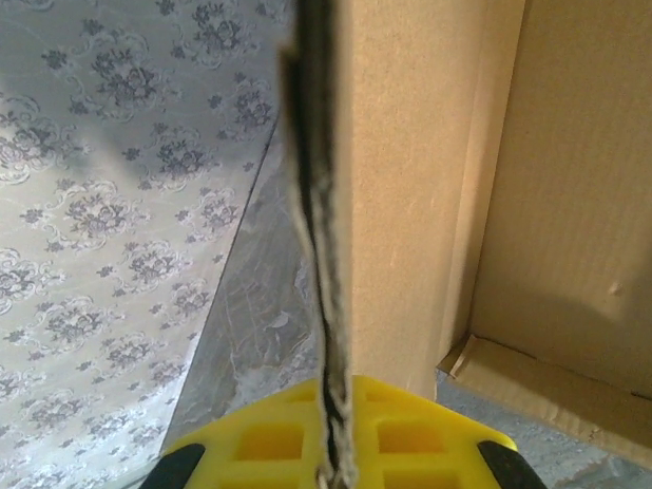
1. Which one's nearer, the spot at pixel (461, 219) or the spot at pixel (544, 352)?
The spot at pixel (461, 219)
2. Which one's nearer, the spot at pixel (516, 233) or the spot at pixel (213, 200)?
The spot at pixel (516, 233)
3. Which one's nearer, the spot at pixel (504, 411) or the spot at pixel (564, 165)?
The spot at pixel (564, 165)
